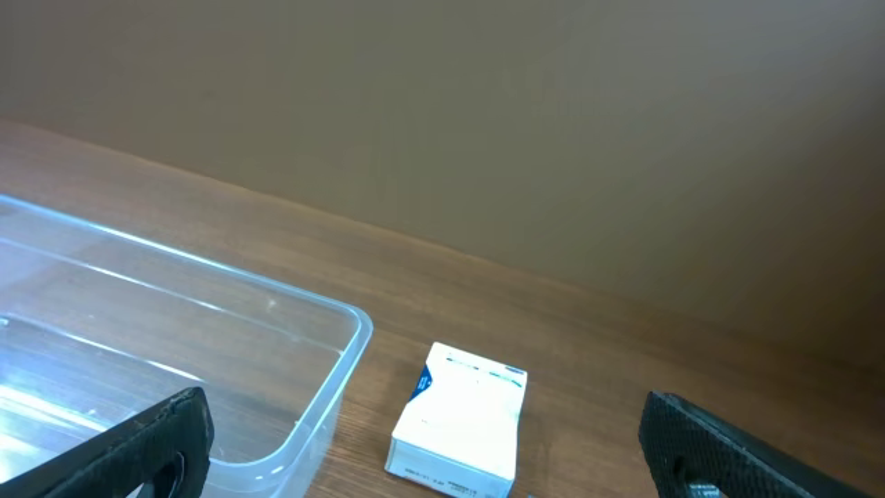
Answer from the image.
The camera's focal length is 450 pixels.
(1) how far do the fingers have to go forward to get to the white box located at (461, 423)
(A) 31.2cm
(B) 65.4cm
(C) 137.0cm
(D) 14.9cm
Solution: (D) 14.9cm
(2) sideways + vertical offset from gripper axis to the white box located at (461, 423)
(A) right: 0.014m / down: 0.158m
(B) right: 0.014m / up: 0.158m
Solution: (A) right: 0.014m / down: 0.158m
